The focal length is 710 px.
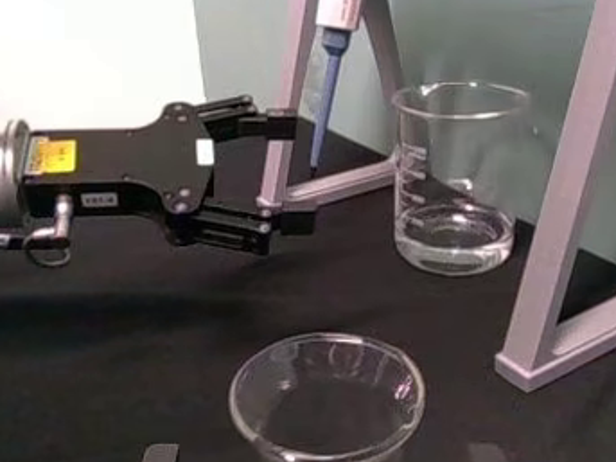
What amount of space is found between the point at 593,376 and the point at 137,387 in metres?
0.254

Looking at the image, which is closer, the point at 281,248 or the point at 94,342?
the point at 94,342

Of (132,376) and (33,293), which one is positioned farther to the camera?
(33,293)

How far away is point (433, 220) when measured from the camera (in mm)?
491

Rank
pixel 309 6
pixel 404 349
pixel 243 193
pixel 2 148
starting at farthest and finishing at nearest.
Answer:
pixel 243 193
pixel 309 6
pixel 404 349
pixel 2 148

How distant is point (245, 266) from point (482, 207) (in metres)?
0.174

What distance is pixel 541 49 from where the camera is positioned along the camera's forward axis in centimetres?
52.4

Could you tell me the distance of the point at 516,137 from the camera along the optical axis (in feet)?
1.537

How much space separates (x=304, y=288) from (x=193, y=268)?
8.9 cm

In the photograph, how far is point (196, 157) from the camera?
14.44 inches

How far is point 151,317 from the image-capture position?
0.464 metres

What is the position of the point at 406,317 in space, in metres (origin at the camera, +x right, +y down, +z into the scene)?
(0.063, 0.055, 0.453)

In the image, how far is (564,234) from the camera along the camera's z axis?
356 millimetres

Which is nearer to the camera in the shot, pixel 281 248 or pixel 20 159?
pixel 20 159

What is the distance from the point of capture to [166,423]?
36.9cm

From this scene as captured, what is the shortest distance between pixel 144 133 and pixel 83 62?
0.733 metres

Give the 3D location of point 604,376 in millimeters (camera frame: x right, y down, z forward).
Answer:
(163, 80, 391)

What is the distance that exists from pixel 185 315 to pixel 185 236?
0.403 ft

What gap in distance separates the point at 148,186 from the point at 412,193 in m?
0.204

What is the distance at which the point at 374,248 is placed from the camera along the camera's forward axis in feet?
1.777

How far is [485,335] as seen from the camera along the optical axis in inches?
16.98

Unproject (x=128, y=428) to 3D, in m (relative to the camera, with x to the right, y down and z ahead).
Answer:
(-0.094, 0.103, 0.366)

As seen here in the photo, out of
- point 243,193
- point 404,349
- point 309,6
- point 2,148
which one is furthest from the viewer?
point 243,193
